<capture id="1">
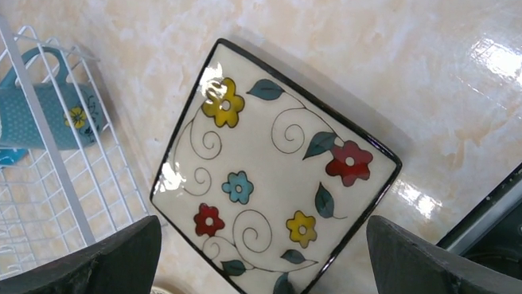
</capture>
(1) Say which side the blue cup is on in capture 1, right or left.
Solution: Left.
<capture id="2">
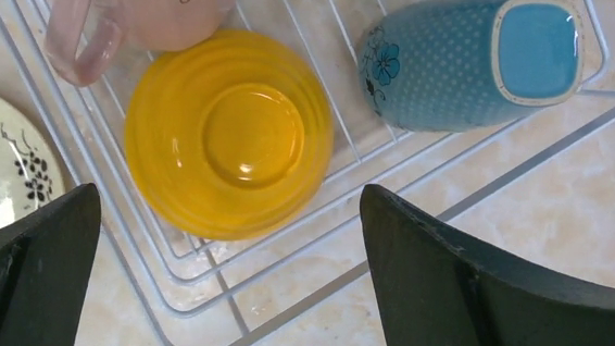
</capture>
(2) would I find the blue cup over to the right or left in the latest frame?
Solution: Right.
